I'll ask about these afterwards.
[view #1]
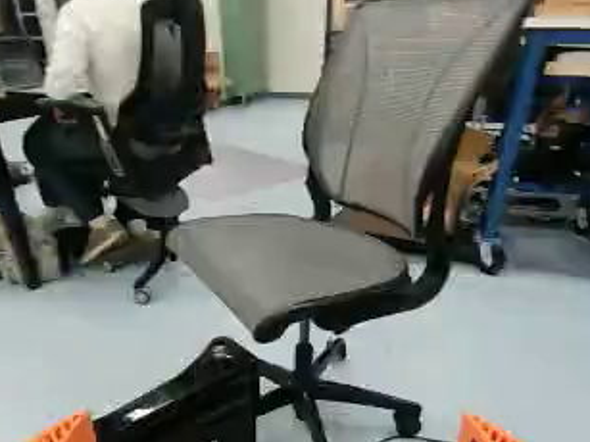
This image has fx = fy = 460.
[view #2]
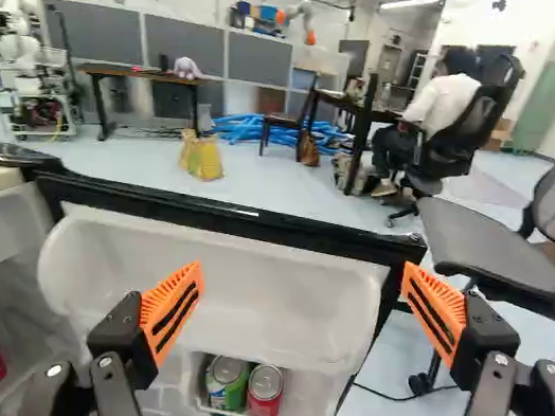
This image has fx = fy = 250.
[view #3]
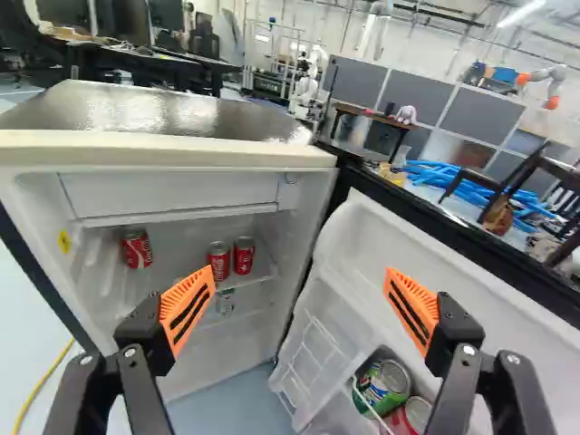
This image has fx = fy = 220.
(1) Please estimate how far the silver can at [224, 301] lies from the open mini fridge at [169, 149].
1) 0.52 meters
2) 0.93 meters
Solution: 1)
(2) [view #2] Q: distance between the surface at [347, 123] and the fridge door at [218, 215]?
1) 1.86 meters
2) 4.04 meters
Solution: 2)
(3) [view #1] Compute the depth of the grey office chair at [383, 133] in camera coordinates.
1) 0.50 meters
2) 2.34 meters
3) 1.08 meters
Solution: 3)
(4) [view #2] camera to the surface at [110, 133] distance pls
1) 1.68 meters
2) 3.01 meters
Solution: 2)
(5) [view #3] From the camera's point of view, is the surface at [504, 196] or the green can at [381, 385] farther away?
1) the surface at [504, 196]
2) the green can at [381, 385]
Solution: 1)
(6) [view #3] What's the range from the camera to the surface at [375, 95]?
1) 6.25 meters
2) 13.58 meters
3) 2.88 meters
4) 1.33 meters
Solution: 3)
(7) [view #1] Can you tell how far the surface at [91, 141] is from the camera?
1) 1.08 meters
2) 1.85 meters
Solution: 2)
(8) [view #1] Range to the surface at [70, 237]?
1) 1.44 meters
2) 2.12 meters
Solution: 2)
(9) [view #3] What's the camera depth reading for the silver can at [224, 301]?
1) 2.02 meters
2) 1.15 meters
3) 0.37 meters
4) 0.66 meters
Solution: 4)
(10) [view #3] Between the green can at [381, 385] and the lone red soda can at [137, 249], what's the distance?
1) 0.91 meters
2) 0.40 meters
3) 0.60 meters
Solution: 3)
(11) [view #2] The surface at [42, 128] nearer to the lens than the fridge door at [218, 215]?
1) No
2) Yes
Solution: 1)
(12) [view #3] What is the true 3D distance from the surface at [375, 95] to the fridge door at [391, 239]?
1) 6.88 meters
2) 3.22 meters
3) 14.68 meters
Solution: 2)
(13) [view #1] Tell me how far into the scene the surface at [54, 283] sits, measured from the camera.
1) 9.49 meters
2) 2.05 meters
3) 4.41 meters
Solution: 2)
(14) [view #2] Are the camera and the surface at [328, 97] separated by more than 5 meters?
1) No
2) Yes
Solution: 1)
